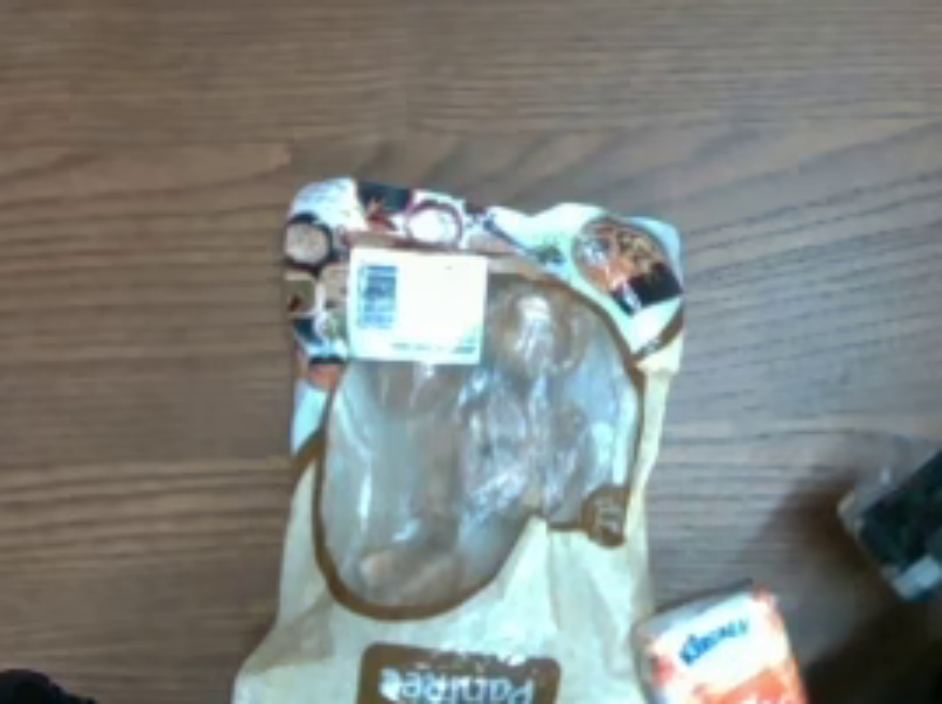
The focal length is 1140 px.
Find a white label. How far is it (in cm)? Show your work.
Position in the image: (414, 306)
Endpoints: (344, 301), (484, 312)
Apparent span = √((484 - 344)² + (312 - 301)²) = 140 px
Physical span ≈ 5.0 cm
Distance from the camera = focal length · physical span / apparent span = 1140 · 5.0 / 140 = 40.7 cm
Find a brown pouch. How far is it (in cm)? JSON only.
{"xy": [456, 530], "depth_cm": 41.9}
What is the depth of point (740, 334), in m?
0.451
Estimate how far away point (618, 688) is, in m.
0.411
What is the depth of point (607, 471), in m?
0.430
